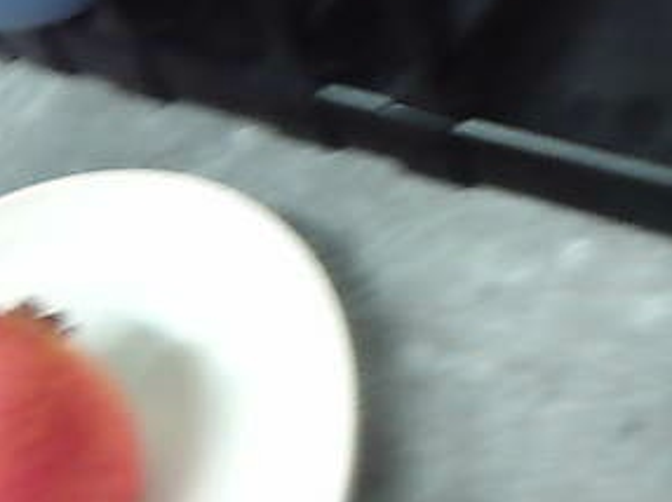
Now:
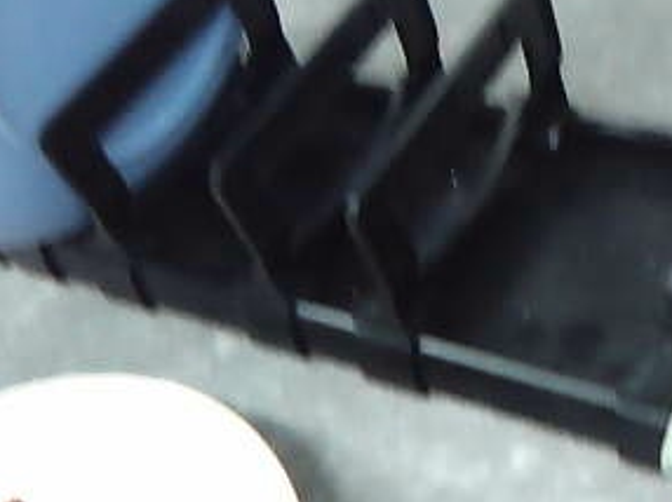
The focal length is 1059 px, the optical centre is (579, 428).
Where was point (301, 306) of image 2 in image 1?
[327, 89]
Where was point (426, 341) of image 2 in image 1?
[466, 124]
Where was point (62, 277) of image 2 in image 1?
[70, 72]
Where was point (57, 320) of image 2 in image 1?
[66, 117]
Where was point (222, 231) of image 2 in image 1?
[234, 10]
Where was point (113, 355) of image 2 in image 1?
[127, 153]
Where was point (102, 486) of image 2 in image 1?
[123, 292]
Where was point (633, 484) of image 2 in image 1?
out of view
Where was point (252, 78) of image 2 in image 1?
out of view
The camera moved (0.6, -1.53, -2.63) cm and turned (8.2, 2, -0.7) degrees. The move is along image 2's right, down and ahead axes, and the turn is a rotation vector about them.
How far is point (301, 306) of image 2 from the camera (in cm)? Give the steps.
Same point in image 1: (327, 89)
Lens distortion: small
Corrected for the turn = (327, 89) rotated by (-8.2, -2, 0.7) degrees = (300, 244)
Parallax in y = 244 - 306 = -62 px
Pixels from centre = 244 - 428 = -184 px
Depth = (focal length × move down - pixels from centre × move ahead) / parallax = (1059 × (-1.53) - (-184) × (-2.63)) / (-62) = (-1620.27 - 483.92) / (-62) = -2104.19 / (-62) = 33.9 cm
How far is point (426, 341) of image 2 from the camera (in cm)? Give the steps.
Same point in image 1: (466, 124)
Lens distortion: small
Corrected for the turn = (466, 124) rotated by (-8.2, -2, 0.7) degrees = (435, 280)
Parallax in y = 280 - 341 = -61 px
Pixels from centre = 280 - 428 = -148 px
Depth = (focal length × move down - pixels from centre × move ahead) / parallax = (1059 × (-1.53) - (-148) × (-2.63)) / (-61) = (-1620.27 - 389.24) / (-61) = -2009.51 / (-61) = 32.9 cm
